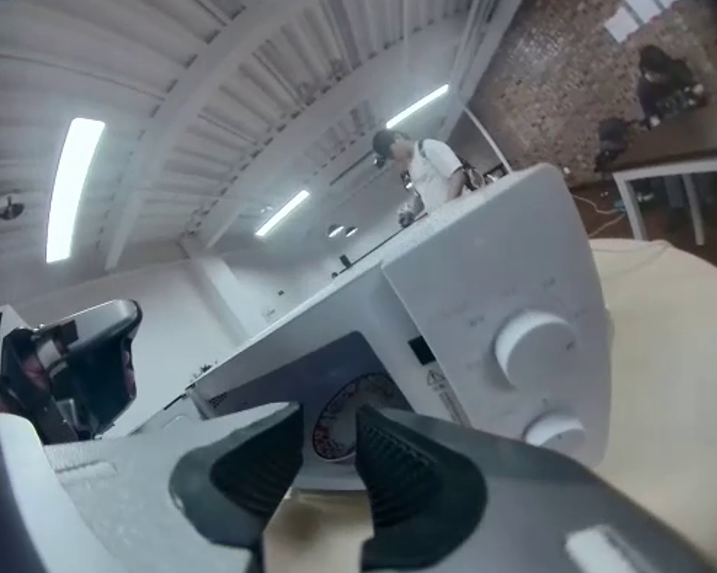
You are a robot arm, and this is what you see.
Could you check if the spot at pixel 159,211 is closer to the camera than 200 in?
yes
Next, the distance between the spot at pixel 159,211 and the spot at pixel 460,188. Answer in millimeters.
roughly 3179 mm
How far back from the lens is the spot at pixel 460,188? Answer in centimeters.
roughly 121.3 cm
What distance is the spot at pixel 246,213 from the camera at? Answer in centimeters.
roughly 369.0 cm
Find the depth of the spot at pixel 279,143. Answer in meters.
roughly 2.502 m
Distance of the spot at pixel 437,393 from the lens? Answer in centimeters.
roughly 13.1 cm
